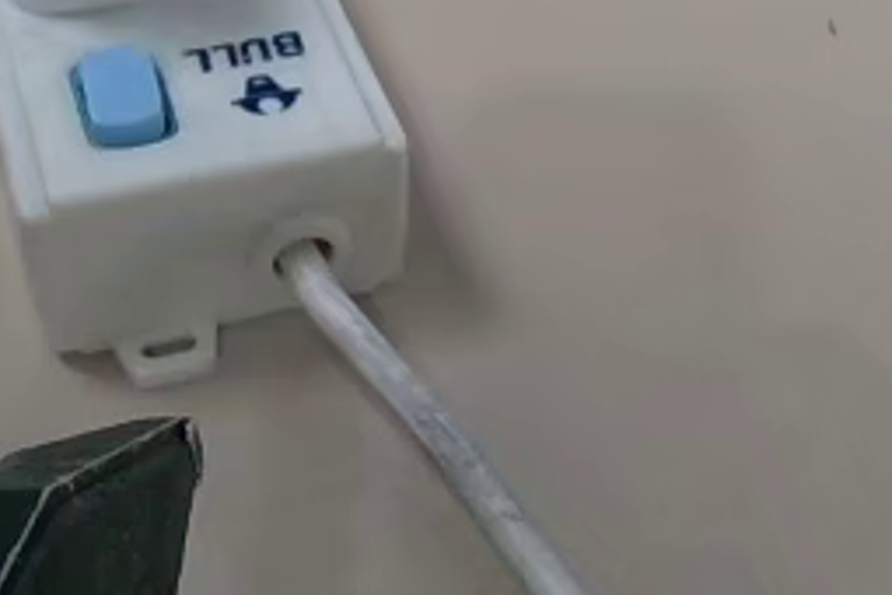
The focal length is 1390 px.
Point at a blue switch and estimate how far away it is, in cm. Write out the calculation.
Pixel: (117, 96)
Endpoints: (79, 107), (164, 86)
Span in the image = √((164 - 79)² + (107 - 86)²) = 88 px
Physical span ≈ 1.2 cm
Depth = focal length · physical span / span in the image = 1390 · 1.2 / 88 = 19.0 cm
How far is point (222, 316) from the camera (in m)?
0.202
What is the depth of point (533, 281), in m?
0.219
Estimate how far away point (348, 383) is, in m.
0.205
